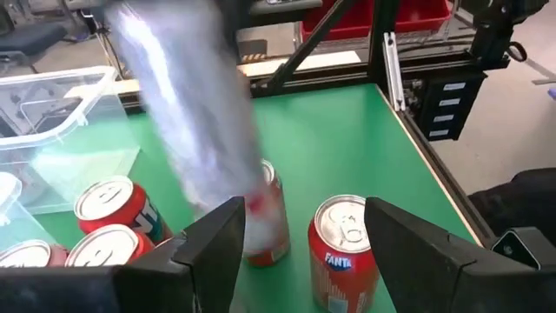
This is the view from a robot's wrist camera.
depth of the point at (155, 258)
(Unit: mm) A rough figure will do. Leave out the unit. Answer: 60
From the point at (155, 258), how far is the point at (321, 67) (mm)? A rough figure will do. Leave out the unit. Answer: 636
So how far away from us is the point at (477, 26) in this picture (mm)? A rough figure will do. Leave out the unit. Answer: 584
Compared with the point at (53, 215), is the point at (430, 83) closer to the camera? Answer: no
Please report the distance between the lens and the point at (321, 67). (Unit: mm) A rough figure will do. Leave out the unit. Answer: 641
